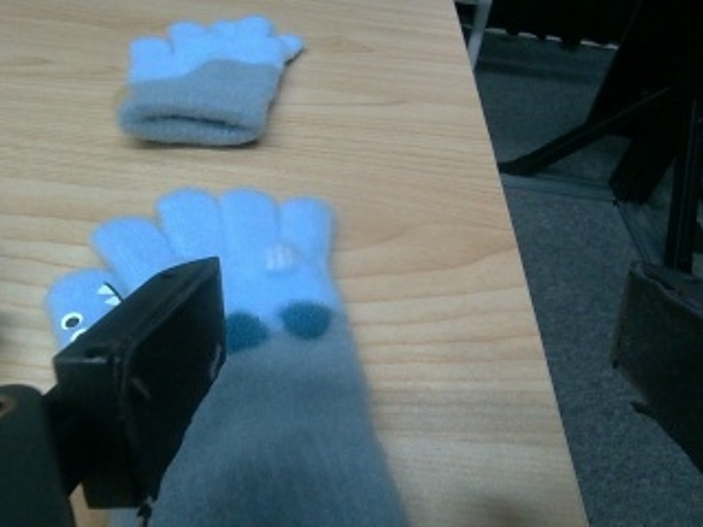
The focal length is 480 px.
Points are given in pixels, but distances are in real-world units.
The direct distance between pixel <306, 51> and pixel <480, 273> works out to 19 centimetres.
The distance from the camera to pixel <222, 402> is 10 centimetres.
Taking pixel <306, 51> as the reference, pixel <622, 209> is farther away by 93 centimetres.
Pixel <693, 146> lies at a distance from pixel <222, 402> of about 115 centimetres.
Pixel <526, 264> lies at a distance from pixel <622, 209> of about 38 centimetres.
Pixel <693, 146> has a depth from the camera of 95 centimetres.
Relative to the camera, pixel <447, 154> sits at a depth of 22 centimetres.
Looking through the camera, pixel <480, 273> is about 17 centimetres away.
